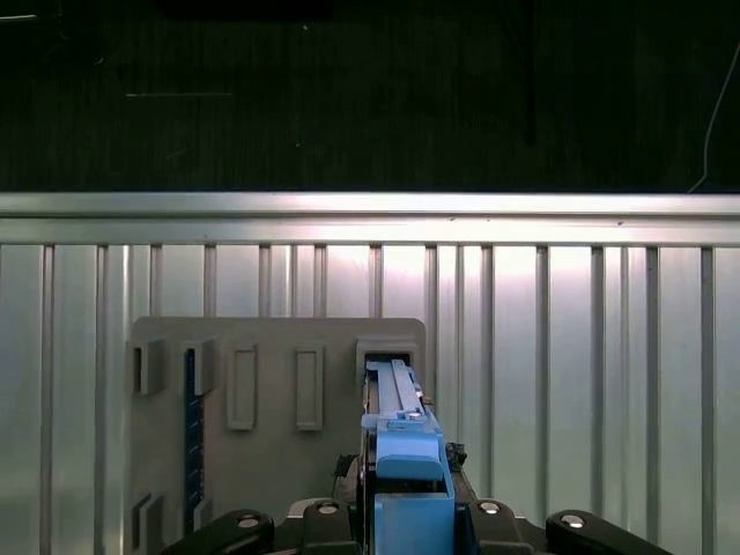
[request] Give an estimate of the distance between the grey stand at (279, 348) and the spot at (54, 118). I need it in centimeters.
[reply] approximately 119.8 cm
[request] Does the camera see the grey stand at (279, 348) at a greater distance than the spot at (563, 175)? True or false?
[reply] false
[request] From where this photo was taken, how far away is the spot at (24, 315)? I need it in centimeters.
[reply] approximately 32.8 cm
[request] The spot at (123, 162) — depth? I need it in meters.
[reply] approximately 1.140 m
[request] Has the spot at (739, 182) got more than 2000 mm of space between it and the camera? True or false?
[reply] false
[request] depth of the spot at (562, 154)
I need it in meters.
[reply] approximately 1.136 m
